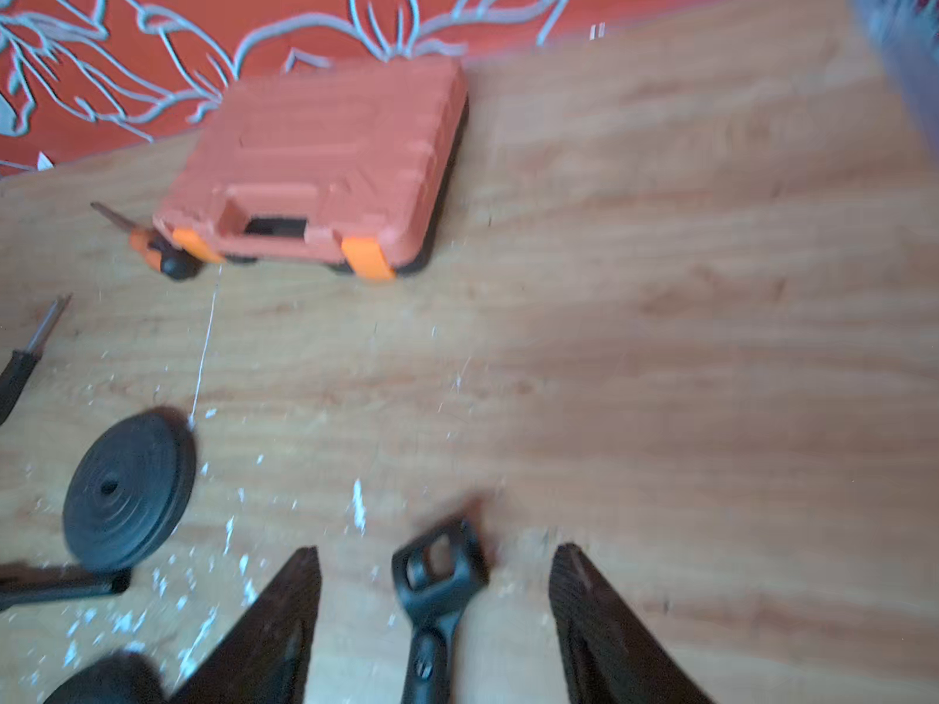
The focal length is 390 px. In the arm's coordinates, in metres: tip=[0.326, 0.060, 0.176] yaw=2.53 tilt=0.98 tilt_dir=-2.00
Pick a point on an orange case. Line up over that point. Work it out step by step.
Orange case: pixel (315, 172)
Going straight down, the gripper lands at: (511, 570)
Error right in the picture: about -0.132 m
Error up in the picture: about 0.270 m
Picture right, in the arm's axes = (cos(yaw), sin(yaw)) = (cos(2.53), sin(2.53)) = (-0.819, 0.574)
Picture up, in the arm's axes = (-sin(yaw), cos(yaw)) = (-0.574, -0.819)
Move = error right * picture right + error up * picture up = -0.132 * (-0.819, 0.574) + 0.270 * (-0.574, -0.819) = (-0.047, -0.297) m
New position = tip + move = (0.326, 0.060) + (-0.047, -0.297) = (0.279, -0.237) m
Length of the move = sqrt((-0.047)^2 + (-0.297)^2) = 0.301 m
Lined up already (within 0.02 m)? 0.301 >= 0.02, so no
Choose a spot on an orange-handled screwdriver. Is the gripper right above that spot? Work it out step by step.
Orange-handled screwdriver: pixel (166, 260)
Going straight down, the gripper lands at: (511, 570)
Error right in the picture: about -0.306 m
Error up in the picture: about 0.242 m
Picture right, in the arm's axes = (cos(yaw), sin(yaw)) = (cos(2.53), sin(2.53)) = (-0.819, 0.574)
Picture up, in the arm's axes = (-sin(yaw), cos(yaw)) = (-0.574, -0.819)
Move = error right * picture right + error up * picture up = -0.306 * (-0.819, 0.574) + 0.242 * (-0.574, -0.819) = (0.112, -0.374) m
New position = tip + move = (0.326, 0.060) + (0.112, -0.374) = (0.438, -0.314) m
Length of the move = sqrt(0.112^2 + (-0.374)^2) = 0.390 m
Lined up (within 0.02 m)? 0.390 >= 0.02, so no
